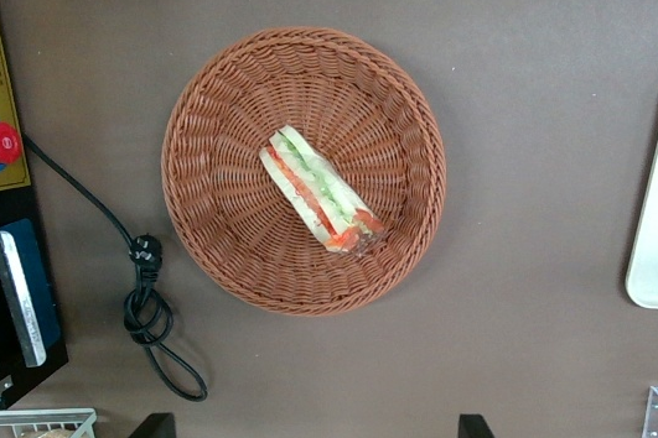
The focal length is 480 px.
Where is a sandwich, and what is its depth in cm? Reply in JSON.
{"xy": [320, 192], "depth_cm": 45.3}
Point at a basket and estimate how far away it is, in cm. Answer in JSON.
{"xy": [211, 231], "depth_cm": 53.7}
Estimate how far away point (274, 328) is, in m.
0.60
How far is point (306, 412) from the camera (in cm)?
63.1
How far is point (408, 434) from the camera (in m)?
0.63
